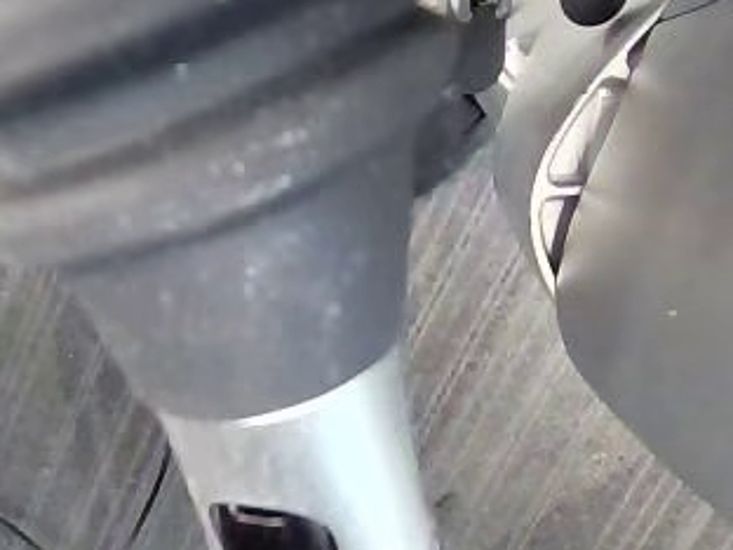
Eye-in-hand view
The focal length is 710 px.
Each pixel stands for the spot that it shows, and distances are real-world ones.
Please give distance of the point at (539, 388) from the point at (539, 363).
Around 0.024 m.
Straight-line distance, the point at (546, 504) to the point at (426, 264)?
Around 0.248 m.
Camera-to-point at (546, 504) range?
Around 0.676 m.
What's the depth of the point at (10, 356) in this frame?
Around 0.667 m.
Please determine how far apart the point at (10, 356) and the point at (435, 337) are.
Around 0.420 m.
